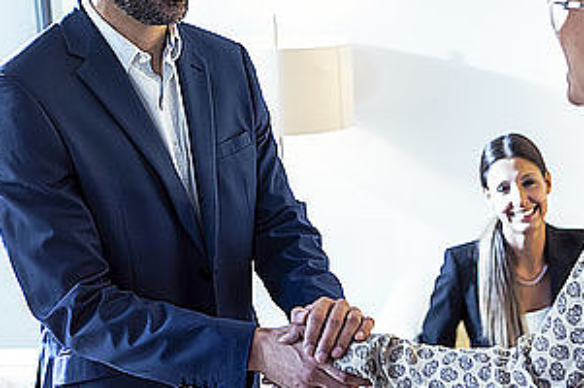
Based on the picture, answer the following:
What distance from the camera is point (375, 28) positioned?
4230 millimetres

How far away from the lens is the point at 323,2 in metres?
4.26

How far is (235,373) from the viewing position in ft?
6.34

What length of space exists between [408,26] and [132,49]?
231cm

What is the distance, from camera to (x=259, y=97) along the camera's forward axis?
2.24 metres

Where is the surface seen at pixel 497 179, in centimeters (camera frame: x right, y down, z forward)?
(61, -4, 364)

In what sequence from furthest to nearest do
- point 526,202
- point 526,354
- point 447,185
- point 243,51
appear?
point 447,185
point 526,202
point 243,51
point 526,354

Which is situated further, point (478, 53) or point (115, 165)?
point (478, 53)

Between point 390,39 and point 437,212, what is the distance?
0.62m

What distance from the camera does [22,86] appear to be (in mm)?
1890

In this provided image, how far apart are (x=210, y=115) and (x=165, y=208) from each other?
0.66 ft

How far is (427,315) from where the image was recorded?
373 cm

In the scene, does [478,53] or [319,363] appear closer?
[319,363]

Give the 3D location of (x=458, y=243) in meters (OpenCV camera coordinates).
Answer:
(0.59, 0.17, 4.32)

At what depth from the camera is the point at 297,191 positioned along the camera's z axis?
4.45m

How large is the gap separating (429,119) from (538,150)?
527 mm

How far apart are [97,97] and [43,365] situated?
46cm

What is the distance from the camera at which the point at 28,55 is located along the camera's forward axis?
1.93 metres

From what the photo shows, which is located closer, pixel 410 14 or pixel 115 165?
pixel 115 165

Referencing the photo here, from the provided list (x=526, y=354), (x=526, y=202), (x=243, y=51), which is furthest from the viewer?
(x=526, y=202)

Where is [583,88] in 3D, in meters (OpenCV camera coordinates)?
(0.34, -0.12, 1.43)

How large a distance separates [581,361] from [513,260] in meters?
1.97

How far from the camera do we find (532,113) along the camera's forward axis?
4.15 metres
